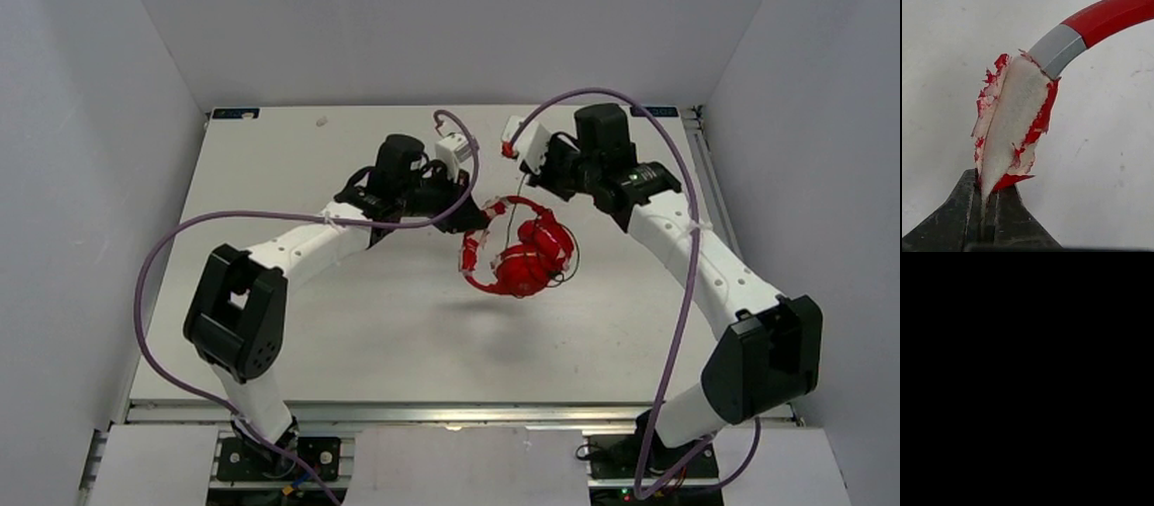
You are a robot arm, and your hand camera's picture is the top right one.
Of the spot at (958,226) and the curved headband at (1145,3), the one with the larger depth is the curved headband at (1145,3).
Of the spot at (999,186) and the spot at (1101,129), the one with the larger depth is the spot at (1101,129).
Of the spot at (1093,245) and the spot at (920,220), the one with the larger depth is the spot at (1093,245).
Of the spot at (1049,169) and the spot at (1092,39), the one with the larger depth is the spot at (1049,169).
